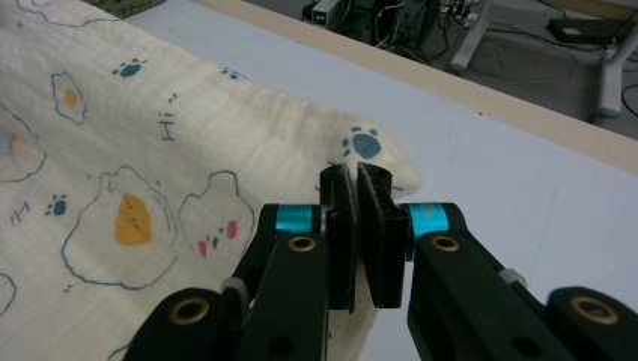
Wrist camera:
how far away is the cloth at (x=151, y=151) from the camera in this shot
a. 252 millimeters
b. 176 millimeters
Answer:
b
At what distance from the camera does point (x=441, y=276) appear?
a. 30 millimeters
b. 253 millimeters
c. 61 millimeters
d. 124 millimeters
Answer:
c
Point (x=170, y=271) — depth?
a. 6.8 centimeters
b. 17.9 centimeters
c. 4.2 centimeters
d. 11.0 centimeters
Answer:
b
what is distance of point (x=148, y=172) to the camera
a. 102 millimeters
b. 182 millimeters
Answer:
b
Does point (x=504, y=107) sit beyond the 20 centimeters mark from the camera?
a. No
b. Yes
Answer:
b
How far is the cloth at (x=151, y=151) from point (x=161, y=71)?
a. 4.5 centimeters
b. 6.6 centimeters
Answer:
a
